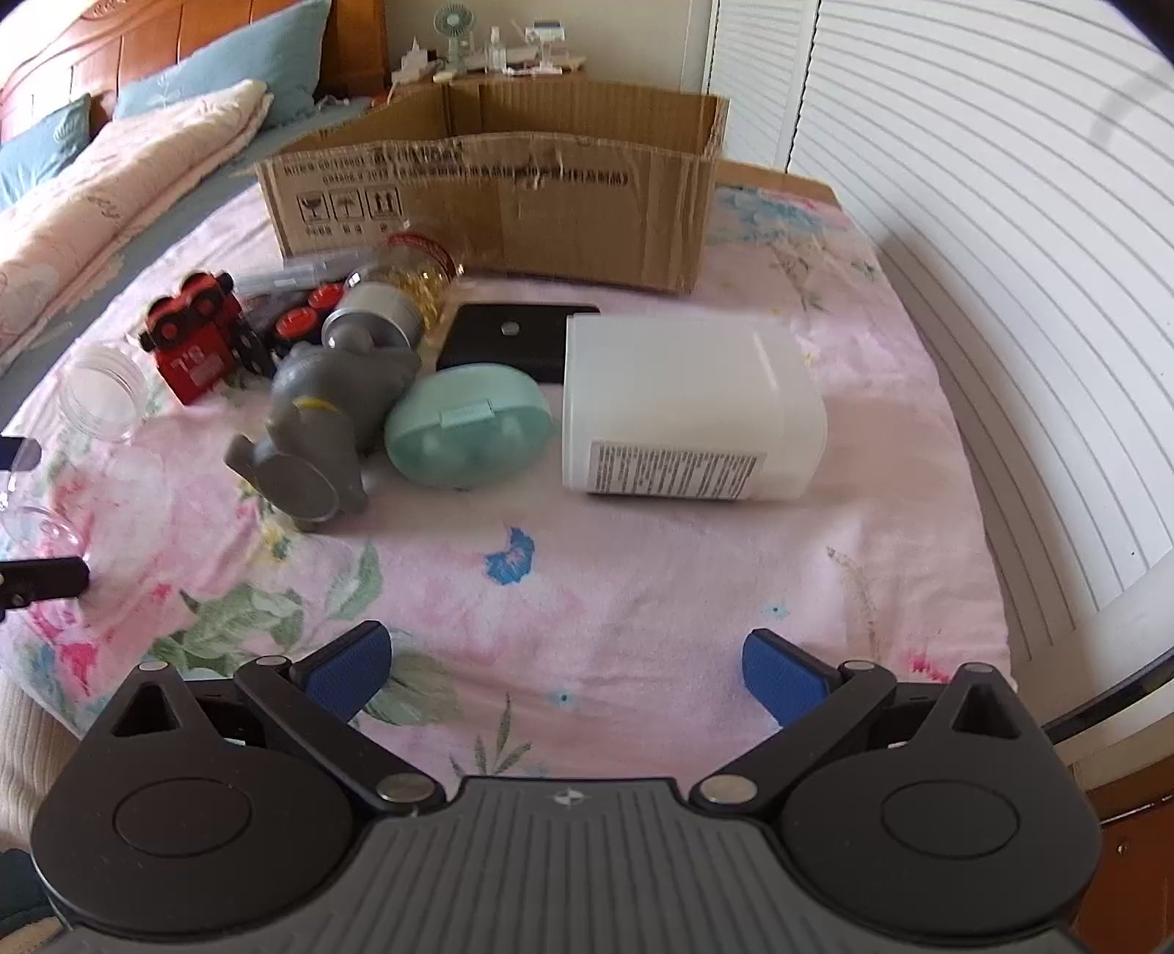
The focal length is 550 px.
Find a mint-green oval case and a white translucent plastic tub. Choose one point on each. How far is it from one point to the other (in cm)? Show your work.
Mint-green oval case: at (469, 430), depth ≈ 17.7 cm
White translucent plastic tub: at (690, 412), depth ≈ 16.0 cm
Difference in the image plane ≈ 6.9 cm
Depth difference = 17.7 − 16.0 = 1.7 cm
Straight-line distance = √(difference in the image plane² + depth difference²) = √(6.9² + 1.7²) = 7.1 cm
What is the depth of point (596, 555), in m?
0.17
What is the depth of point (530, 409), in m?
0.18
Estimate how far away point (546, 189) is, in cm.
22.4
